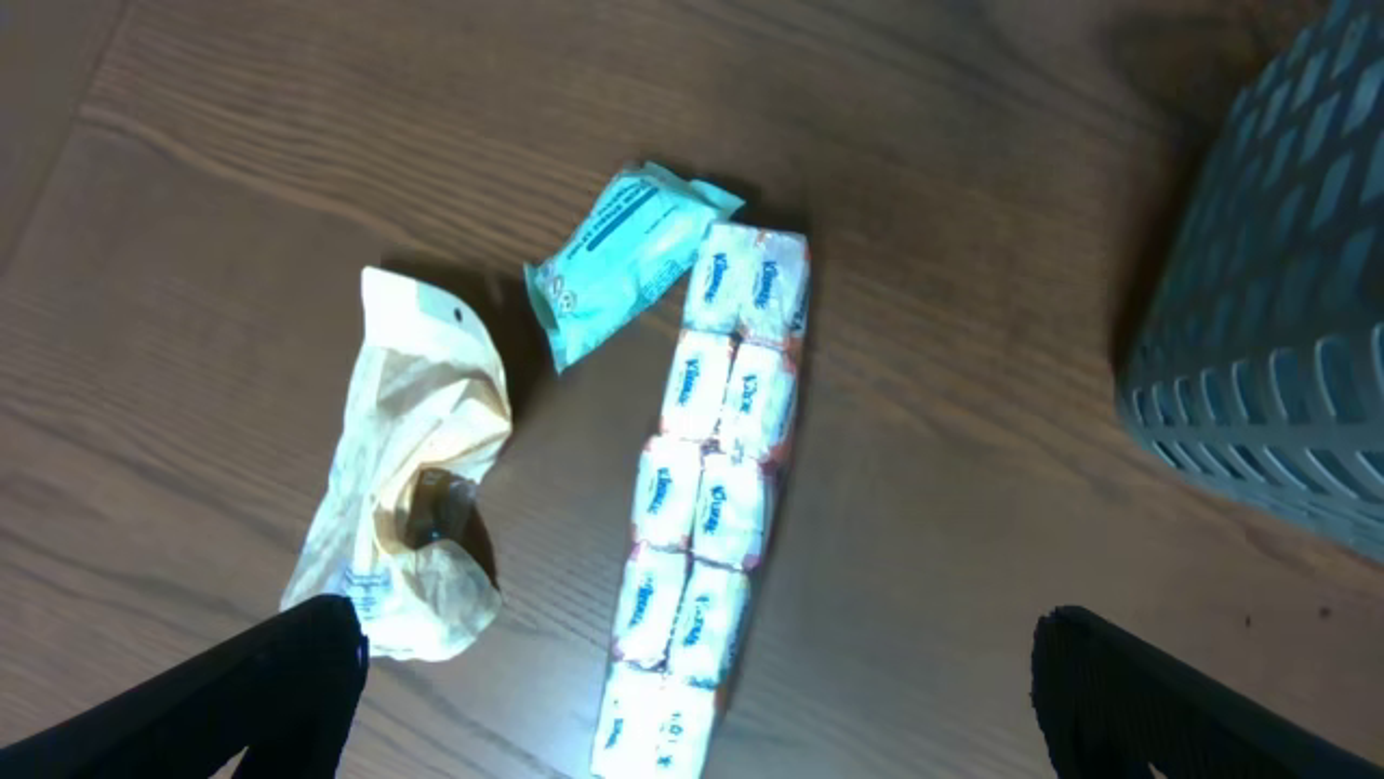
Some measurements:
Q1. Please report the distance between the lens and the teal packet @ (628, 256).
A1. 37.3 centimeters

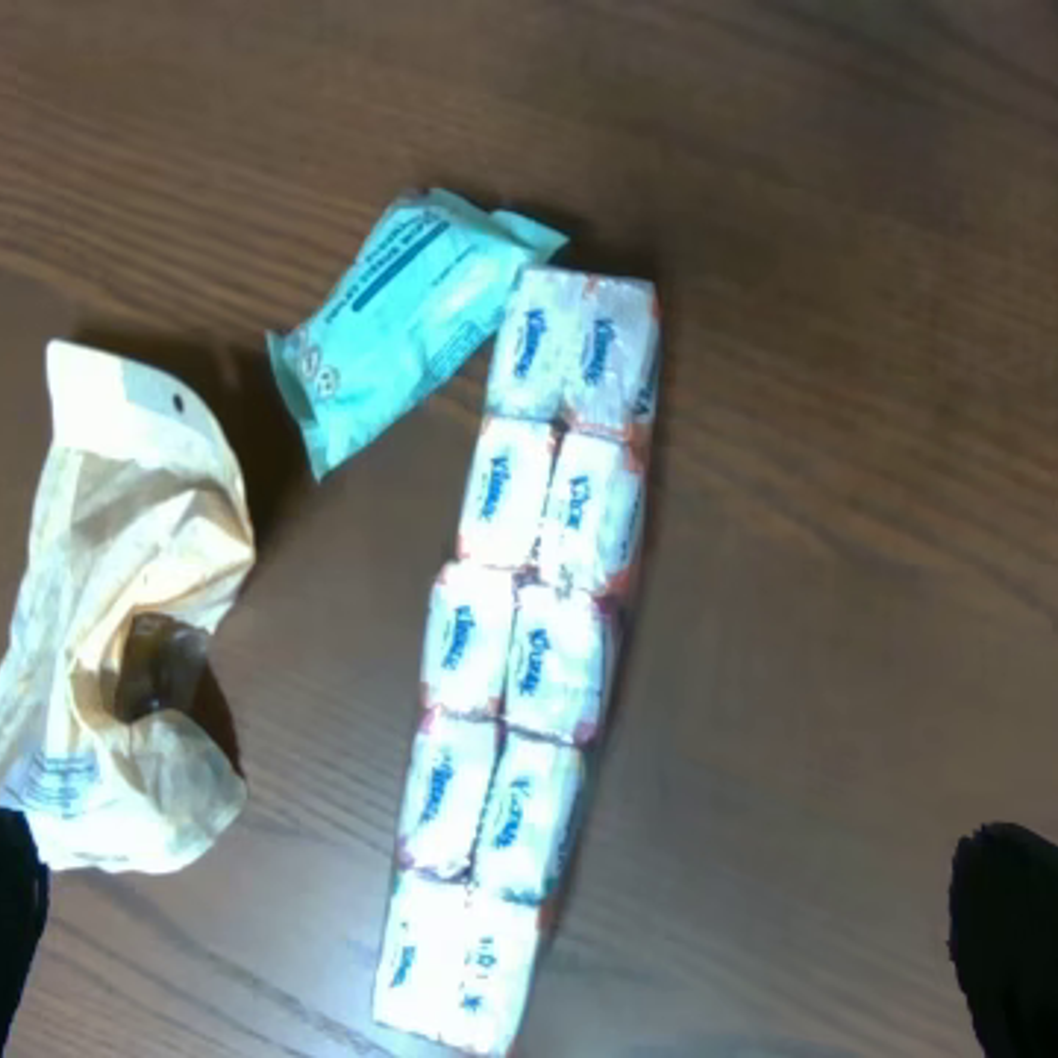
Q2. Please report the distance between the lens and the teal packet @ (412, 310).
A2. 36.8 centimeters

